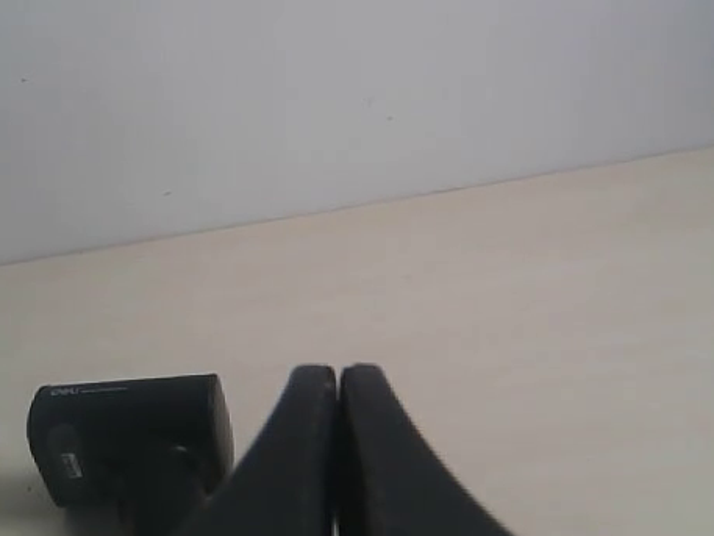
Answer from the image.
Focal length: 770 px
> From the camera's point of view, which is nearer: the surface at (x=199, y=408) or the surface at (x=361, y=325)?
The surface at (x=199, y=408)
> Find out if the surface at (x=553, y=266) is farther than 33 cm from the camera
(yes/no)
Yes
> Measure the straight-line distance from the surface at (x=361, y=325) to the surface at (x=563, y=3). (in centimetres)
31.4 cm
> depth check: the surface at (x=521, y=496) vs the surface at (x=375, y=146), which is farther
The surface at (x=375, y=146)
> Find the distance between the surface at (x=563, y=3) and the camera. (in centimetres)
61.6 cm
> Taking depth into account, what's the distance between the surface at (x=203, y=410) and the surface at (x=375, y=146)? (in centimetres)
34.5 cm
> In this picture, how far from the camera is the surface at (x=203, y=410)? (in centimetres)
37.8 cm
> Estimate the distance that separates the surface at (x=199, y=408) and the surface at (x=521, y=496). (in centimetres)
16.1 cm
